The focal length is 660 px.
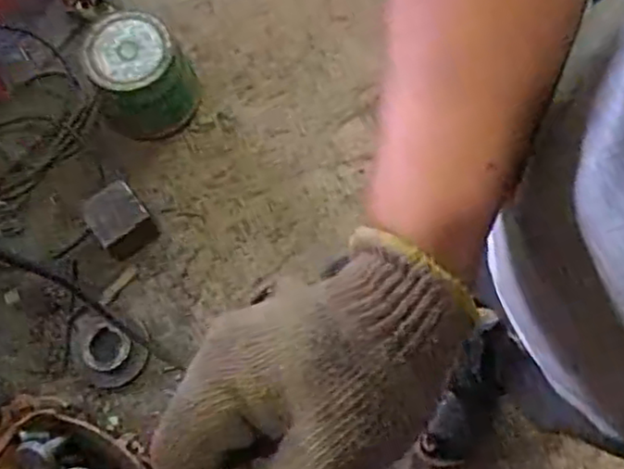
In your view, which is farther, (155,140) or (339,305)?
(155,140)

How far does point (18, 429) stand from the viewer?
99.8cm

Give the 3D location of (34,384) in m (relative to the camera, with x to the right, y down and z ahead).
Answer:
(-0.496, 0.267, 1.187)

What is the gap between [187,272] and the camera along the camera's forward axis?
1256 mm

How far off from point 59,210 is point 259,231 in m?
0.387

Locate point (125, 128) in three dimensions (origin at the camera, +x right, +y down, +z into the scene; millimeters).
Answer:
(-373, -212, 1326)

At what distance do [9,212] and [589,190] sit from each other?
1.252 metres

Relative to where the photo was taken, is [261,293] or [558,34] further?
[261,293]

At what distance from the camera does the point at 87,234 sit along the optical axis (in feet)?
4.162

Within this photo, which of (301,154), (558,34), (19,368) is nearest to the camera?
(558,34)

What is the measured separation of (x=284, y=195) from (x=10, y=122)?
22.55 inches

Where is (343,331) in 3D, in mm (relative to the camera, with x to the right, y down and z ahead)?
(11, 35, 237)

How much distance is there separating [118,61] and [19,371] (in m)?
0.582

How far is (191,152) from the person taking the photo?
1.323m

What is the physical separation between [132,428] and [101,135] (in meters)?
0.569

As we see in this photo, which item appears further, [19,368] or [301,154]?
[301,154]

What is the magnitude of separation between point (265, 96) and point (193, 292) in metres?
0.435

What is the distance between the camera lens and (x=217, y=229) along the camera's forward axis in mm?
1282

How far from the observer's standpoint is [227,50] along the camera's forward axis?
54.70 inches

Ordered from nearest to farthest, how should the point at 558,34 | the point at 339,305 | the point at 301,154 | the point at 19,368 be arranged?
1. the point at 339,305
2. the point at 558,34
3. the point at 19,368
4. the point at 301,154

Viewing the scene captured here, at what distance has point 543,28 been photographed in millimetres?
291

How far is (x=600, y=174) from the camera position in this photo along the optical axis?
0.863 feet

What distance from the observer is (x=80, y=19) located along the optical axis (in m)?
1.339
